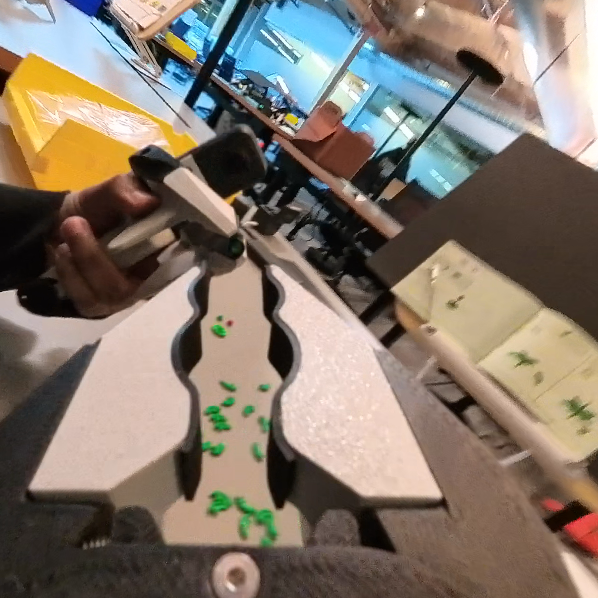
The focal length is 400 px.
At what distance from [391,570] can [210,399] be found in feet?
1.12

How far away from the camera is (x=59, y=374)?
0.08m

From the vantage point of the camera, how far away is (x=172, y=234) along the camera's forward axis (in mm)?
246

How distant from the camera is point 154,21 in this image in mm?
1136

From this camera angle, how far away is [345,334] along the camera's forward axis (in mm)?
101

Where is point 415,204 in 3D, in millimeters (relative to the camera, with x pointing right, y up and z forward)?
(747, 635, 2868)

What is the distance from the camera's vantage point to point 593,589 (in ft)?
2.01

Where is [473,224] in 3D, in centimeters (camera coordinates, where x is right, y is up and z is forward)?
(23.1, 10.2, 59.5)

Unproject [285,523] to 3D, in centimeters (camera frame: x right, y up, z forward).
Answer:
(-1.4, -18.2, 32.2)

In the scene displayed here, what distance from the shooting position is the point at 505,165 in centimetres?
61.9

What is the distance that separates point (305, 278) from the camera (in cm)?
85.6

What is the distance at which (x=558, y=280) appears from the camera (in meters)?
0.54

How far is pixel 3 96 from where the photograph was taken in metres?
0.50
